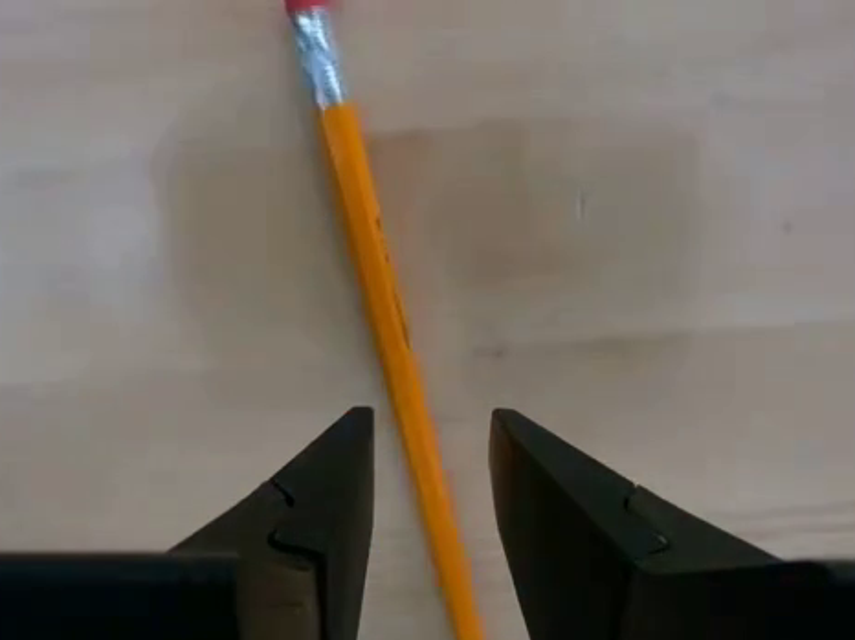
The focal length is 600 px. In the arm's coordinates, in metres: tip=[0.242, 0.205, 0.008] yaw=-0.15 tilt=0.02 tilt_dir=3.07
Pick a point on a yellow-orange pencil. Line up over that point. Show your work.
Yellow-orange pencil: at (433, 503)
Where the gripper would land: (436, 388)
Error right in the picture ~ 0.000 m
Error up in the picture ~ -0.029 m
Picture right, in the arm's axes = (cos(yaw), sin(yaw)) = (cos(-0.15), sin(-0.15)) = (0.989, -0.149)
Picture up, in the arm's axes = (-sin(yaw), cos(yaw)) = (0.149, 0.989)
Move = error right * picture right + error up * picture up = 0.000 * (0.989, -0.149) + (-0.029) * (0.149, 0.989) = (-0.004, -0.029) m
Target = tip + move = (0.242, 0.205) + (-0.004, -0.029) = (0.238, 0.176) m
Length of the move = sqrt((-0.004)**2 + (-0.029)**2) = 0.029 m
Lined up before the move (within 0.02 m)? 0.029 >= 0.02, so no
